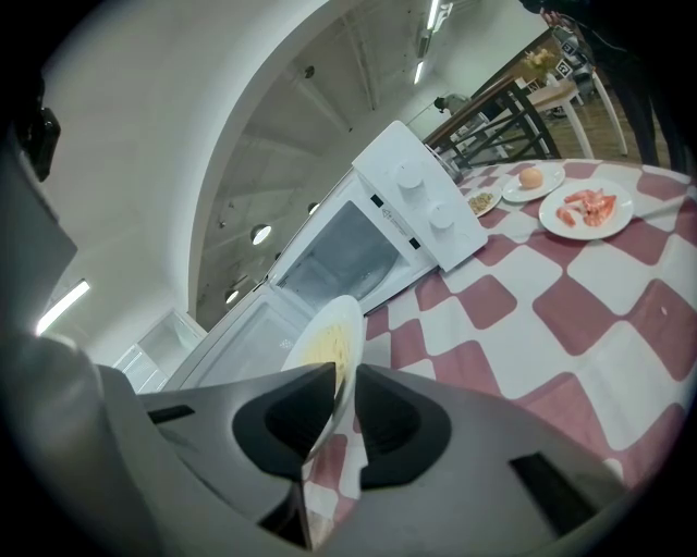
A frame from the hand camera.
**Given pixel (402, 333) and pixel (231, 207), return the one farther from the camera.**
pixel (231, 207)

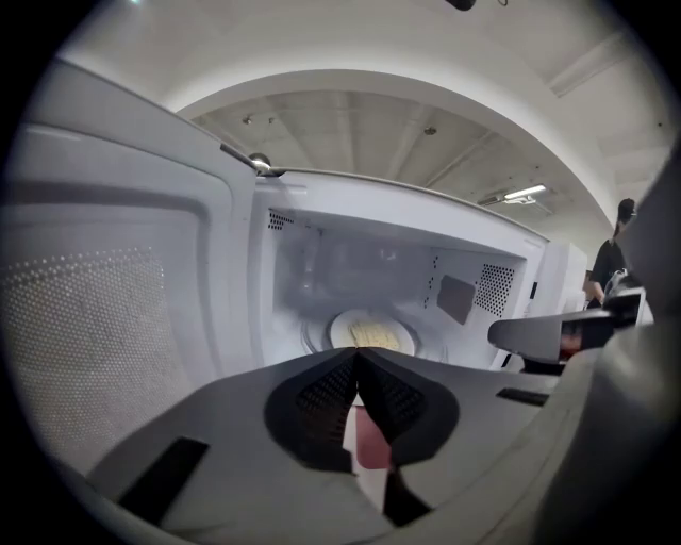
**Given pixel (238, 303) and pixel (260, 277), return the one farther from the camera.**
pixel (260, 277)

